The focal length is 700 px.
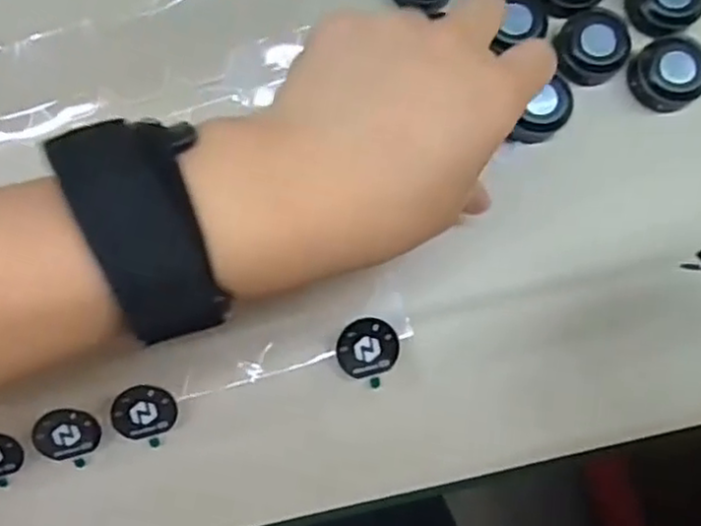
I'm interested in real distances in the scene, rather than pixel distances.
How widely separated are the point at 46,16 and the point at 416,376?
0.708ft

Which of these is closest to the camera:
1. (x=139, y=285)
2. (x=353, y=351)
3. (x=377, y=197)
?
(x=139, y=285)

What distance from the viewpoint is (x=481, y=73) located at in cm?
21.1

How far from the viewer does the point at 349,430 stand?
0.279 metres

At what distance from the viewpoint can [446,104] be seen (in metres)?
0.199

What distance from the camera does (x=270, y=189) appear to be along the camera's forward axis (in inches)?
6.99

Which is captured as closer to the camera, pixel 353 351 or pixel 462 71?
pixel 462 71

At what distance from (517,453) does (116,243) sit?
0.186 meters

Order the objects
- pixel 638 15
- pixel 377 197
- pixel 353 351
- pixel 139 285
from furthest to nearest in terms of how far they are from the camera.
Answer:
1. pixel 638 15
2. pixel 353 351
3. pixel 377 197
4. pixel 139 285

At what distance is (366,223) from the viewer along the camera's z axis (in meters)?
0.187

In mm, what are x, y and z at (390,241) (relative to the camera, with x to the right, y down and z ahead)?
(10, -6, 194)

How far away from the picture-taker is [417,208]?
0.647 ft

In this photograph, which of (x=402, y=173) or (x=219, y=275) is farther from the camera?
(x=402, y=173)

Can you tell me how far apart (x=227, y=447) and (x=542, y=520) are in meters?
0.860

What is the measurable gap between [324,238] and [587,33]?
18.1cm

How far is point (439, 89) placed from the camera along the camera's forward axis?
199 mm

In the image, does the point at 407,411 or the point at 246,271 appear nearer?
the point at 246,271

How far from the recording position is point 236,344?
0.899ft

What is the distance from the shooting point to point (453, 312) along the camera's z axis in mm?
289

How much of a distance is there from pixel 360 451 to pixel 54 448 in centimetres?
11.6

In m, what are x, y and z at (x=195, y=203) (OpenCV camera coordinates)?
(-0.038, -0.015, 0.168)

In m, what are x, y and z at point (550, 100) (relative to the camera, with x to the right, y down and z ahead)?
(0.080, -0.066, 0.294)

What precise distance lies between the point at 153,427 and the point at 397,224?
0.431 feet
